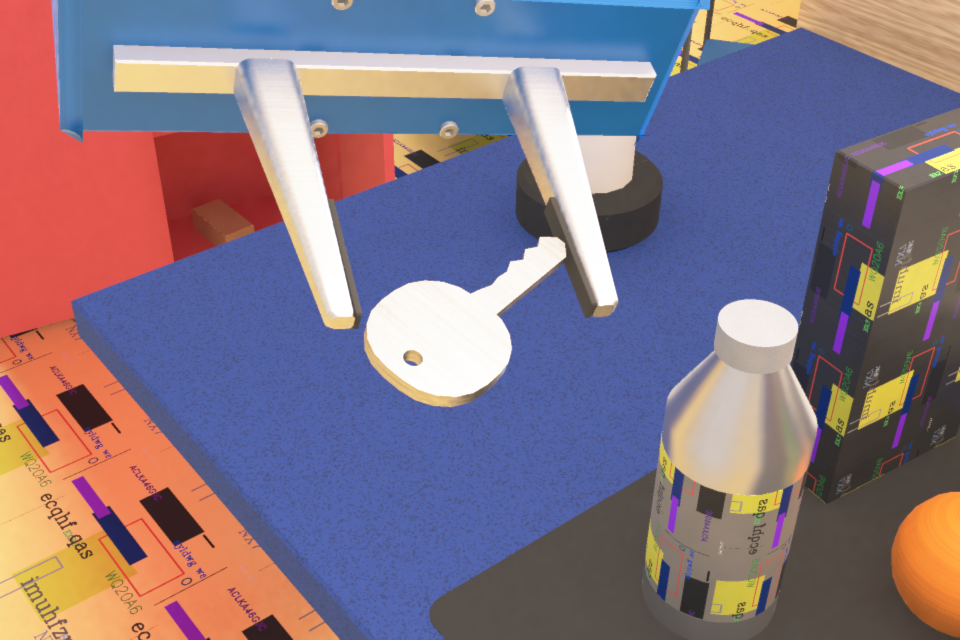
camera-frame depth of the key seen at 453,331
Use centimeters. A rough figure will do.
Maybe 24 cm.
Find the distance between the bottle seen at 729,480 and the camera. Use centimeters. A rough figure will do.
The camera is 47 cm from the bottle seen at 729,480.
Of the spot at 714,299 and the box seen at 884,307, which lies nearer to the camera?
I'd say the box seen at 884,307.
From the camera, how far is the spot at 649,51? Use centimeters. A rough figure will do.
About 31 cm.
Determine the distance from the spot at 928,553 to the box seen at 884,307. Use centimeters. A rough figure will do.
Somewhere around 11 cm.
